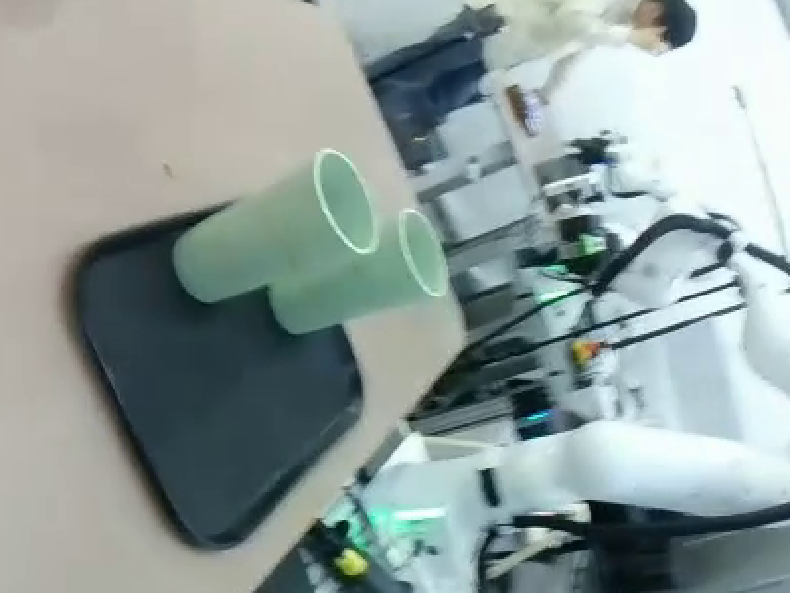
camera-to-green cup near (307, 224) distance: 514 mm
the green cup near (307, 224) real width: 71 mm
the green cup near (307, 224) maximum length: 171 mm
